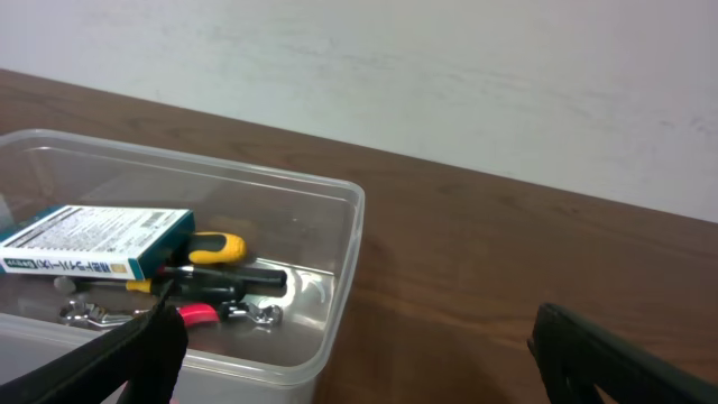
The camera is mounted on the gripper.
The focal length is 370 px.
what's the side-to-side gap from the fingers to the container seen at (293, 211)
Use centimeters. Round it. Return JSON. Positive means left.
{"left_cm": 6}

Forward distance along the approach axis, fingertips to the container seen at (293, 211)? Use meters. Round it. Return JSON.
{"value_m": 0.22}

